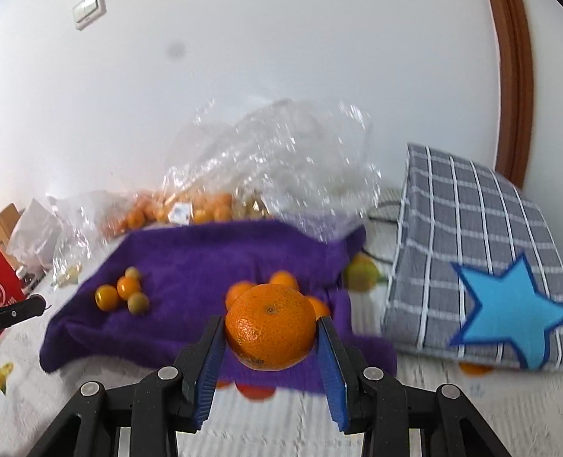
### In this image, which is closer: pixel column 179, row 197 or the mandarin @ column 271, row 326? Answer in a sentence.
The mandarin @ column 271, row 326 is nearer the lens.

### quick check: pixel column 144, row 248 or pixel column 107, row 394 closer to cam? Tell me briefly.
pixel column 107, row 394

### i need the depth for pixel column 157, row 209
Answer in a sentence.
It's about 49.0 cm away.

### From the camera, how far is pixel column 265, row 330? Tell me briefly.
Around 9.7 cm.

### Would pixel column 94, row 122 be more than 21 cm from the camera in this shot?
Yes

### How far does pixel column 373, row 162 lie from the point of view of this shot? Tell me briefly.
47.8 cm.

### So how far is pixel column 144, row 248 from pixel column 265, row 330? Tell me briefly.
About 35.6 cm.

